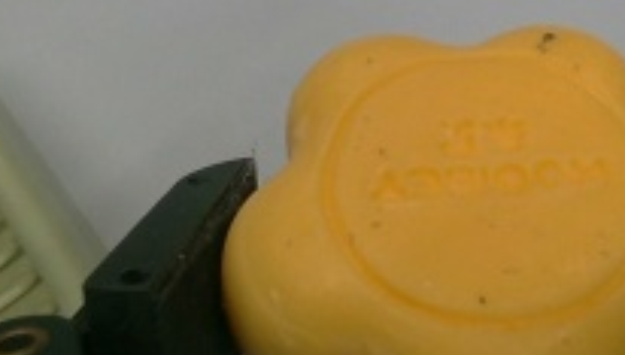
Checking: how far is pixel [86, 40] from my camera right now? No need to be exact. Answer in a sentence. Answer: It's roughly 218 mm from the lens.
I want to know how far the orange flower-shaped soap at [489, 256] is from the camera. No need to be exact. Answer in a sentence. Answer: I'd estimate 66 mm.
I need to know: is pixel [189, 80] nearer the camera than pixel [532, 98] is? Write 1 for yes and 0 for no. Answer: 0
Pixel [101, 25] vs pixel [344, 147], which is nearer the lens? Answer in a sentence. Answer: Pixel [344, 147] is closer to the camera.
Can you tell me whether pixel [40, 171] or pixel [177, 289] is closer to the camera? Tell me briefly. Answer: pixel [177, 289]
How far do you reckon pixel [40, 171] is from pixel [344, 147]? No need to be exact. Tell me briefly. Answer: Approximately 126 mm.
